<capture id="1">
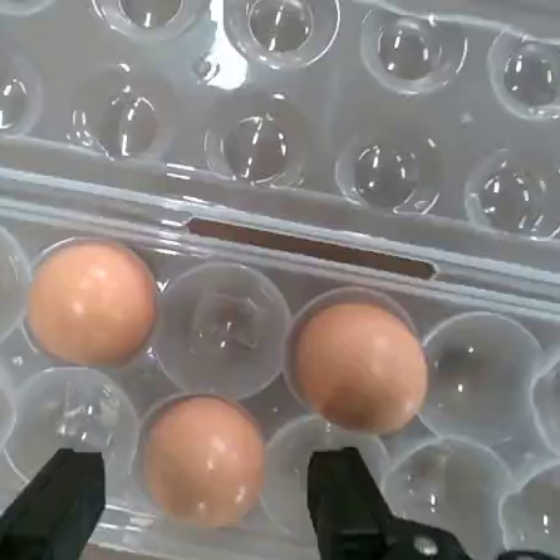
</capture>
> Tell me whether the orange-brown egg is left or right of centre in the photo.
left
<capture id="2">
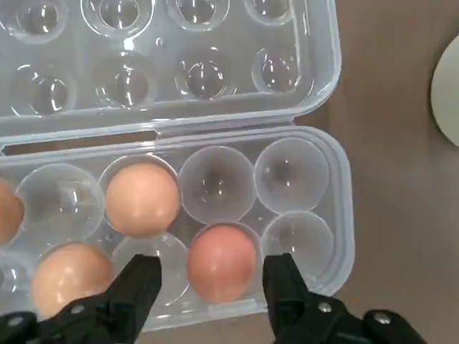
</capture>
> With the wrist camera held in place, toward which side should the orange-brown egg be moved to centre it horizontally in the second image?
right
